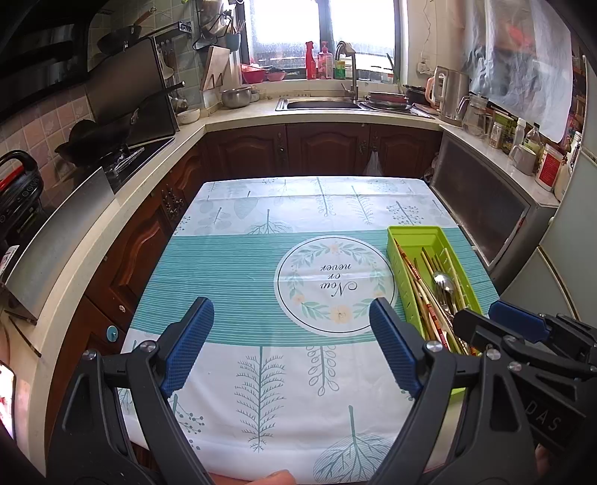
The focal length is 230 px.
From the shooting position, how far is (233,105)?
1048 mm

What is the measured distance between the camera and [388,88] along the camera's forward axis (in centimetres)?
118.9

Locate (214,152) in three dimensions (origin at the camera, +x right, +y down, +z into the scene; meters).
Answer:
(-0.350, -0.368, 0.945)

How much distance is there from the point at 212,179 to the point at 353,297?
2.935 feet

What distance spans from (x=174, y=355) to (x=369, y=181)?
2.060 feet

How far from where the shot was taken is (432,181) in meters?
0.973

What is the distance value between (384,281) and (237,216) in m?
0.339

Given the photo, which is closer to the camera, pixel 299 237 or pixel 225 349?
pixel 225 349

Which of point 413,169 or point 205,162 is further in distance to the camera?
point 413,169

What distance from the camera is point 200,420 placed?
200mm

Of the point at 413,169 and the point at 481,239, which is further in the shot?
the point at 413,169

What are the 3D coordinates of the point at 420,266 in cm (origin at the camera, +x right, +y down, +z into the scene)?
(23.4, 5.8, 37.0)

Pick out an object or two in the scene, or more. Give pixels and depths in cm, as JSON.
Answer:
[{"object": "desk", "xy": [261, 372], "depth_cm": 25.7}]

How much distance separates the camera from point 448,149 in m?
0.818

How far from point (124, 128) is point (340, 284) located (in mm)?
775

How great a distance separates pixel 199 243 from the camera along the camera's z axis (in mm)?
449

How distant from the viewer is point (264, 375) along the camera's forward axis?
255 mm

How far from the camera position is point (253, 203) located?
1.796 feet
